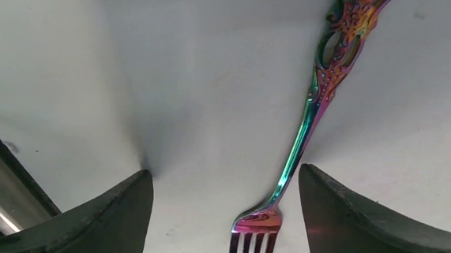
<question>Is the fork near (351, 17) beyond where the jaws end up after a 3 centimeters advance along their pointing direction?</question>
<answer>No</answer>
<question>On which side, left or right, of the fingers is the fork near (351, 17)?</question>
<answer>Right</answer>
